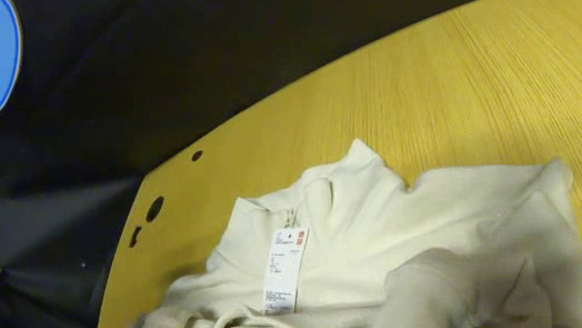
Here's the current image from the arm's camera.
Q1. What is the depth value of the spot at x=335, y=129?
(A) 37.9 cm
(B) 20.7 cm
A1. A

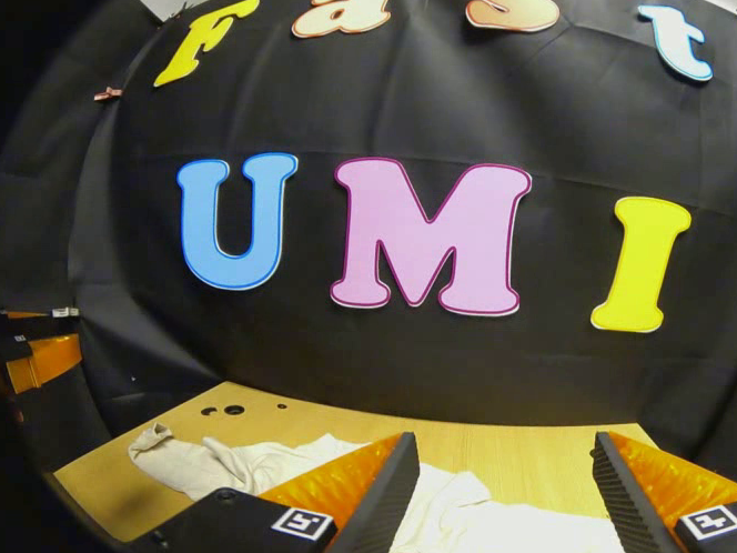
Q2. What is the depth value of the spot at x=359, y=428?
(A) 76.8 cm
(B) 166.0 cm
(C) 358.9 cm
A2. A

